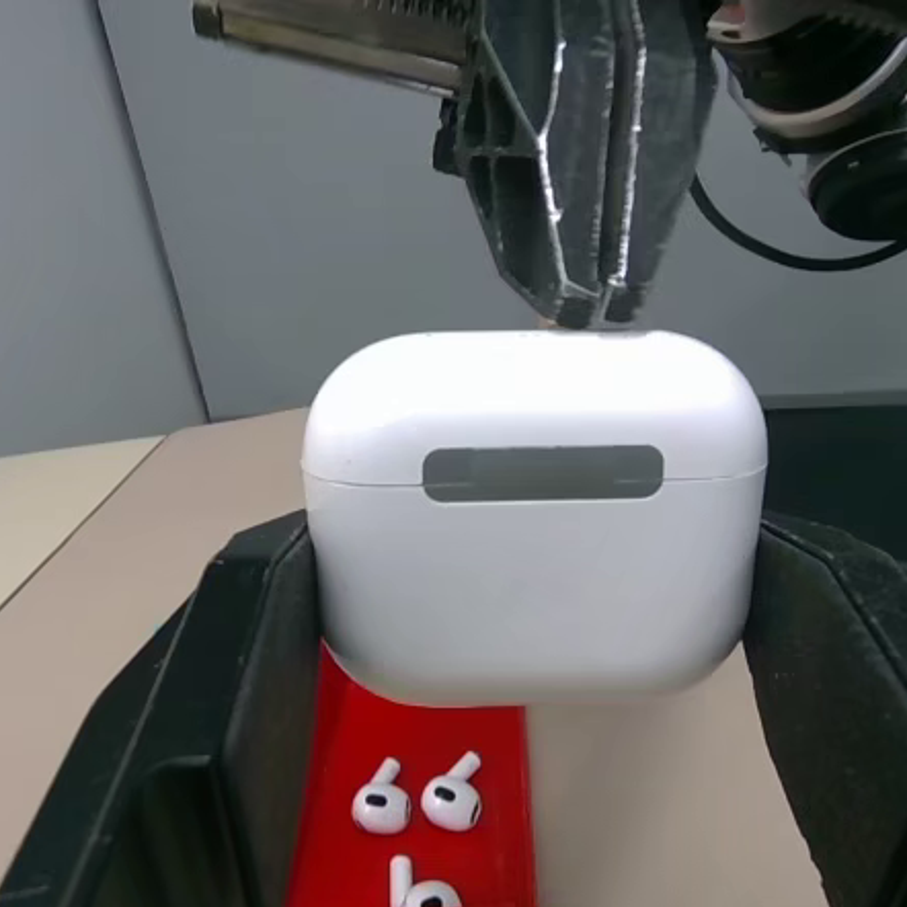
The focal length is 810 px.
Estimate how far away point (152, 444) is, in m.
0.675
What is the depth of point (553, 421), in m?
0.080
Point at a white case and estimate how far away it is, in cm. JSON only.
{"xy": [534, 501], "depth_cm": 8.2}
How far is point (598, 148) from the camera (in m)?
0.081
